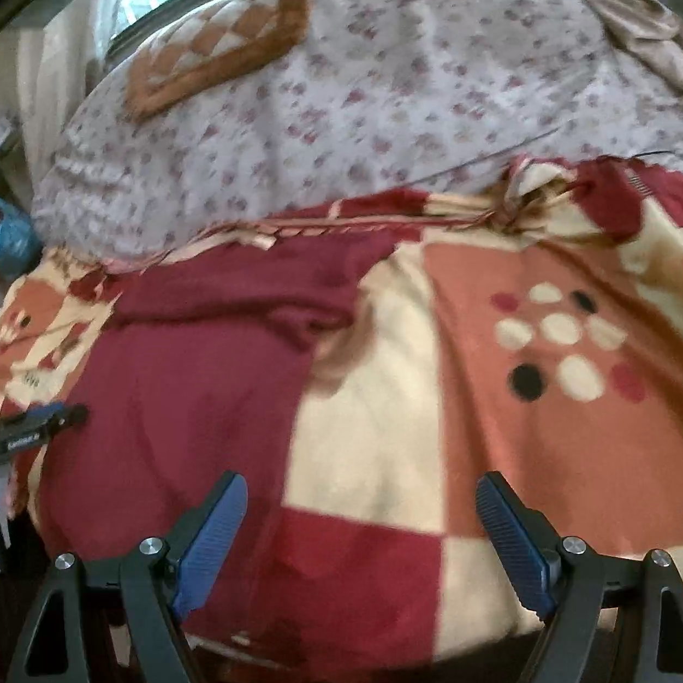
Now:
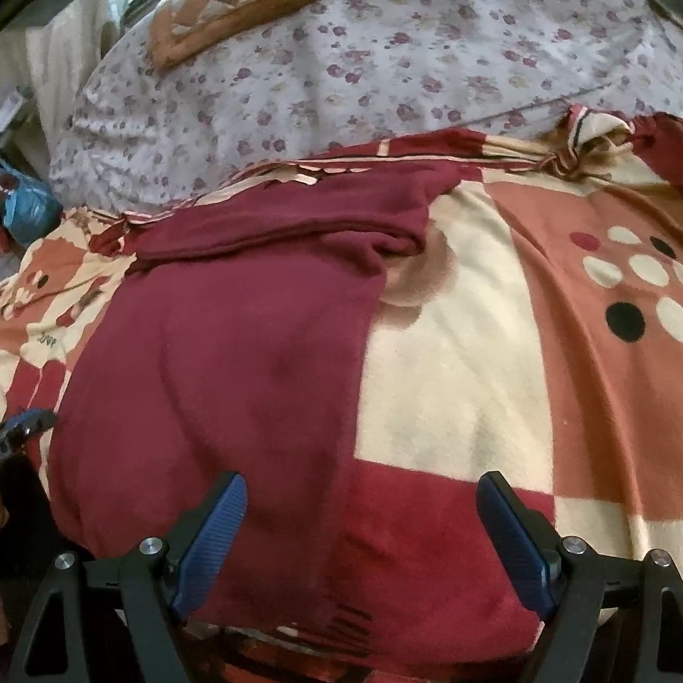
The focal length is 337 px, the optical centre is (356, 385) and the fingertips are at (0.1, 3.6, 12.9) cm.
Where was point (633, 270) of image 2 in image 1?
[545, 330]
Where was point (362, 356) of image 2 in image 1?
[292, 422]
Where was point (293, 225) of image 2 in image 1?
[245, 298]
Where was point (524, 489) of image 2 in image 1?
[416, 533]
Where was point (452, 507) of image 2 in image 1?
[360, 545]
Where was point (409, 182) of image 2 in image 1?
[344, 257]
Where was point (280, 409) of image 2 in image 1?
[227, 463]
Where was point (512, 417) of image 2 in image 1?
[411, 473]
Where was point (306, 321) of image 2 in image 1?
[250, 389]
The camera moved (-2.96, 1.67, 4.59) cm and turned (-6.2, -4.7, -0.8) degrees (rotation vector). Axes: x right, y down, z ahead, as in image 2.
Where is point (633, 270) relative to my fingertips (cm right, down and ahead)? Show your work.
In image 1: (545, 330)
Lens distortion: too large to triangulate
Depth by eye ≈ 17.0 cm
Right of the camera ≈ 19.9 cm
Down from the camera ≈ -8.3 cm
Offset = (right, down, depth) - fingertips = (19.9, -8.3, 17.0) - (0.1, 3.6, 12.9) = (19.8, -11.9, 4.1) cm
Between the fingers? no
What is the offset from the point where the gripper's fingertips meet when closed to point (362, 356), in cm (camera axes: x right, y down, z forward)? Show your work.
In image 1: (292, 422)
Lens distortion: small
Corrected for the turn = (292, 422) rotated by (6.2, 4.7, 0.8) degrees = (320, 384)
Disparity in x = 320 - 362 = -42 px
Pixels from centre = 320 - 356 = -36 px
Depth = (focal length * move right - pixels from centre * move ahead) / disparity = (337 * (-2.96) - (-36) * 4.59) / (-42) = (-997.52 - (-165.24)) / (-42) = -832.28 / (-42) = 19.8 cm
Right of the camera = (x - centre x) * depth / focal length = (362 - 356) * 19.8 / 337 = 0.4 cm
Down from the camera = (y - centre y) * depth / focal length = (356 - 385) * 19.8 / 337 = -1.7 cm
Offset = (right, down, depth) - fingertips = (0.4, -1.7, 19.8) - (0.1, 3.6, 12.9) = (0.3, -5.3, 6.9) cm
Between the fingers? no
